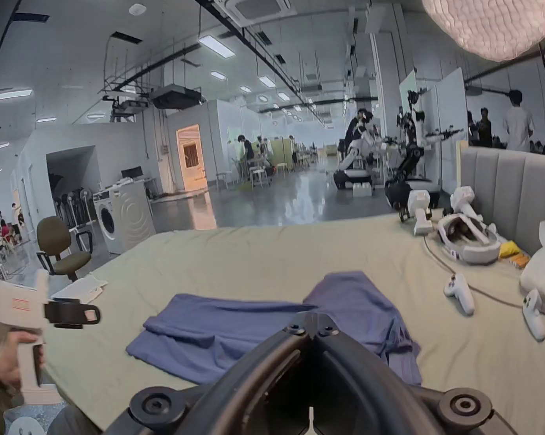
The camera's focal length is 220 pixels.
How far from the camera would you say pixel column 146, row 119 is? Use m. The camera is 6.846 metres from pixel column 146, row 119.
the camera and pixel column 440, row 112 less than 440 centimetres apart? Yes.
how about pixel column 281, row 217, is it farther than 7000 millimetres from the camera No.
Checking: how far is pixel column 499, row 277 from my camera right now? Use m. About 0.390 metres.
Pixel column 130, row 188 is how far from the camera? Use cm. Its depth is about 247.7 centimetres.
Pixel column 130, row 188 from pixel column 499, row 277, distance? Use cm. roughly 325.4 centimetres
